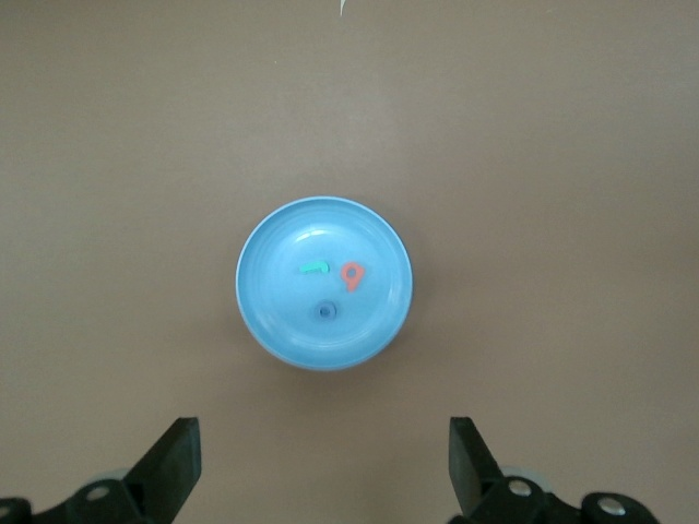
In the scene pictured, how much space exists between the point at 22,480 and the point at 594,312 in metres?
0.730

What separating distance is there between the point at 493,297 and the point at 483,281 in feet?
0.079

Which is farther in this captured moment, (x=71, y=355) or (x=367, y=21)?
(x=71, y=355)

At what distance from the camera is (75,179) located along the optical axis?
0.469 m

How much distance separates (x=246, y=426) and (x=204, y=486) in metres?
0.096

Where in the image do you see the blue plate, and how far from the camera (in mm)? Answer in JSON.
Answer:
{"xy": [274, 322], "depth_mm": 490}

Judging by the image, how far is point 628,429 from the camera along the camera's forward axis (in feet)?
1.779

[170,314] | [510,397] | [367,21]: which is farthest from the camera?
[510,397]

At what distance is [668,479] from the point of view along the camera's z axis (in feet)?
1.819

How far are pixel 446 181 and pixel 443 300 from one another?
140 millimetres

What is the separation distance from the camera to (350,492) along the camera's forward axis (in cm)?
53.5

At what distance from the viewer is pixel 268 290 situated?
1.599 feet

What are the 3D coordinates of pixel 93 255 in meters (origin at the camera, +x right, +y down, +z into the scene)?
(-0.297, -0.012, 0.481)

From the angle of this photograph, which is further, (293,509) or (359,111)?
(293,509)

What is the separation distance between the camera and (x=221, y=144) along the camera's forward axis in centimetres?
47.2

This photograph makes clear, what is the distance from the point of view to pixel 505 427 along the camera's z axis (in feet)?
1.749

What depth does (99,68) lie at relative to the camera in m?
0.455

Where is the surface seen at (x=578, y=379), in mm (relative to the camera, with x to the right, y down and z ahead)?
(284, 142, 530)
